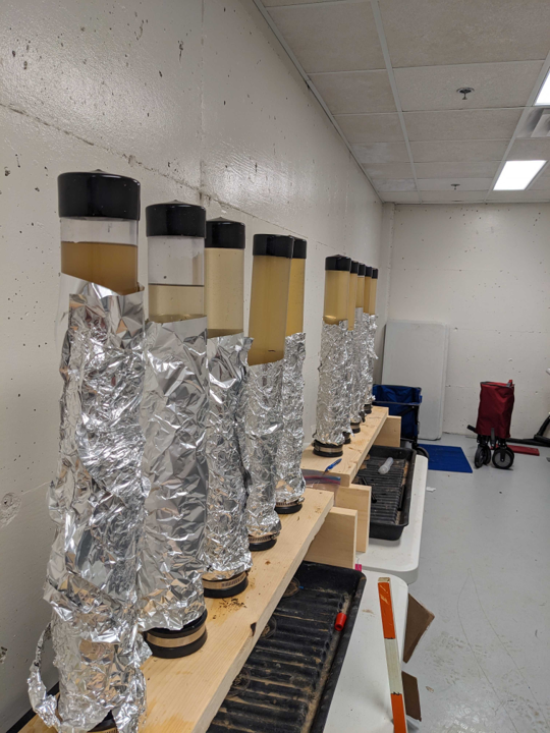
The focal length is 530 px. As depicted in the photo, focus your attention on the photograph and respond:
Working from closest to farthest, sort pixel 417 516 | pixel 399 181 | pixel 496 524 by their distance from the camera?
pixel 417 516 < pixel 496 524 < pixel 399 181

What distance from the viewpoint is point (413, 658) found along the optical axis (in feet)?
6.58

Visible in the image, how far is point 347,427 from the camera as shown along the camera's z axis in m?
1.87

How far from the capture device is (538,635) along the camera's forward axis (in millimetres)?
2154

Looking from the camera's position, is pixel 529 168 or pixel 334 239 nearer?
pixel 334 239

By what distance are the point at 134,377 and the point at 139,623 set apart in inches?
13.4

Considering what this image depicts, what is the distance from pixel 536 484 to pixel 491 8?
3.32 m

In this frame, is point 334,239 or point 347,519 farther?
point 334,239

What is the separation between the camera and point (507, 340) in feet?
16.5

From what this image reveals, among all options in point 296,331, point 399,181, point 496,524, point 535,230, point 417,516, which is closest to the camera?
point 296,331

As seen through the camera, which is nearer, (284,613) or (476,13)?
(284,613)

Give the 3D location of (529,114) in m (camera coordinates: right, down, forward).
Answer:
(1.15, -1.14, 2.42)

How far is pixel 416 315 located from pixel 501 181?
163 cm

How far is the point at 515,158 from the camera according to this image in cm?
320

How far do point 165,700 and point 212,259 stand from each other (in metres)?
0.56

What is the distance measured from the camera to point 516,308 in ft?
16.3

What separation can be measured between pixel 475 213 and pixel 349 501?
4.03 metres

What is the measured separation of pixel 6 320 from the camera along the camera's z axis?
0.71 meters

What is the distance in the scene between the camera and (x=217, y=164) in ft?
4.42

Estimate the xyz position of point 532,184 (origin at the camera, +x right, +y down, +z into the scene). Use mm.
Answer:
(1911, -1351, 3971)

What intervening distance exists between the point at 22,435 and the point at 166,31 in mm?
825

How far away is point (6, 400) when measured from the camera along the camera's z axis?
72cm

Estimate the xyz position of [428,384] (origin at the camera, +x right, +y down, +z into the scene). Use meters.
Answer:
(1.45, 0.17, 5.05)
